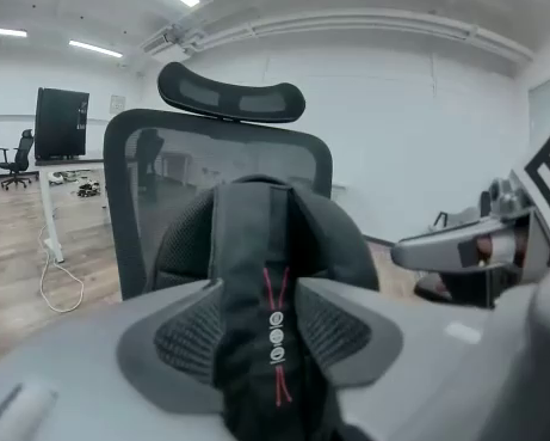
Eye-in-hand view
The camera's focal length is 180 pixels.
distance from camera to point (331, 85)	1989 millimetres.
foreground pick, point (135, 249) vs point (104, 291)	Point (135, 249).
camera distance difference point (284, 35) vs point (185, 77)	1670 millimetres.
